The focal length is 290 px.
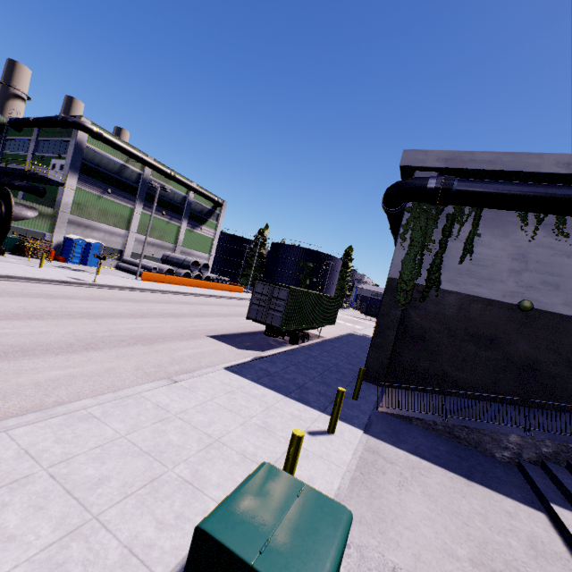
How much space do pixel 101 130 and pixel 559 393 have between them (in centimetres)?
4084

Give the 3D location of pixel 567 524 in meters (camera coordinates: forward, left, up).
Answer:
(5.78, -5.68, -4.81)

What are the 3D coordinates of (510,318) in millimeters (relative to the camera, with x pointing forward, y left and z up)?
(11562, -9087, -1319)

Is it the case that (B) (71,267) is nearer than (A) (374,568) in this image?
No

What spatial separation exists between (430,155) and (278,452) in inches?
509

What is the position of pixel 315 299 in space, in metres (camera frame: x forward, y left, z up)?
(19.27, -2.02, -0.93)

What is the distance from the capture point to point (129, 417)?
5980 millimetres

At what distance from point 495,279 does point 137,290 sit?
970 inches

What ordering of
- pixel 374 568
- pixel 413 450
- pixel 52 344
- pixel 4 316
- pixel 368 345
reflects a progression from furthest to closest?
pixel 368 345 > pixel 4 316 > pixel 52 344 > pixel 413 450 > pixel 374 568

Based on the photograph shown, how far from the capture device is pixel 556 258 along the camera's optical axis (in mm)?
11141

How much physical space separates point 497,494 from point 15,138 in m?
52.9

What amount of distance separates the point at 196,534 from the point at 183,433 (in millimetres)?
3414

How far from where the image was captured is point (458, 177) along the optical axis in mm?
12711

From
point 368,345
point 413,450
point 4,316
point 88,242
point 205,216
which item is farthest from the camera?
point 205,216

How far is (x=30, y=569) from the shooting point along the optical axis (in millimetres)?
2980

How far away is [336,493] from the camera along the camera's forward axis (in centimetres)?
533

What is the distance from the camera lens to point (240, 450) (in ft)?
19.1

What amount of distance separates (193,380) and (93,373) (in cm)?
273

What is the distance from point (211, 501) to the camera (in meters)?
4.39

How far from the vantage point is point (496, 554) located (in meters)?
4.83

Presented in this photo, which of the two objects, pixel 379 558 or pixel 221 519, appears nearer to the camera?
pixel 221 519

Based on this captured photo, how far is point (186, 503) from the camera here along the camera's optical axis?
4250mm

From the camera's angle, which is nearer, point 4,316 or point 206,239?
point 4,316
